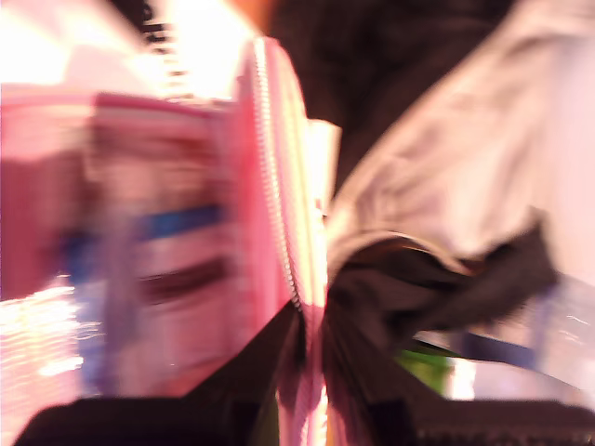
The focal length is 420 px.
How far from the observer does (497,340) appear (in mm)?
498

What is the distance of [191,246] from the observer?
26.3 centimetres

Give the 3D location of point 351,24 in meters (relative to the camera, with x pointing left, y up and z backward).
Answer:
(-0.047, 0.196, -0.412)

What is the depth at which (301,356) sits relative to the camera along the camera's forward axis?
0.112 metres

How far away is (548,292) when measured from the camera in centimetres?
50.9

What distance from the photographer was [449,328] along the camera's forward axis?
0.495 meters

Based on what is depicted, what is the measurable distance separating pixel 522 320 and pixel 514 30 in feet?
1.035

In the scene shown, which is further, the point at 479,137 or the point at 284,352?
the point at 479,137

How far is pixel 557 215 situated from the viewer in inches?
21.69

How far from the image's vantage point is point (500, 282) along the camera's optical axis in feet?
1.559

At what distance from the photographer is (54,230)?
0.240m

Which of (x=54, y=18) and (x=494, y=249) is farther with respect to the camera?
(x=494, y=249)

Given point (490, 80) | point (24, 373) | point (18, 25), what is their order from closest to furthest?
point (24, 373), point (18, 25), point (490, 80)

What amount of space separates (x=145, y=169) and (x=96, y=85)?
9.9 centimetres

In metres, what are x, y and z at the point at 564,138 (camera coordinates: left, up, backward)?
(-0.332, 0.110, -0.538)

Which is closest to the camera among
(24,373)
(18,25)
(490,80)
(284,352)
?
(284,352)

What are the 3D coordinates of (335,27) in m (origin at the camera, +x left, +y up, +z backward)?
(-0.031, 0.195, -0.416)

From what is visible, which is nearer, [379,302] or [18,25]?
[18,25]

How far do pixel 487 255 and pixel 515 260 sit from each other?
3.6 centimetres

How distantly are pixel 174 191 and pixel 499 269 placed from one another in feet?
1.207

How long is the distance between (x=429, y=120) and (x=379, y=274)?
0.166m

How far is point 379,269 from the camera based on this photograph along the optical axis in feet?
1.489
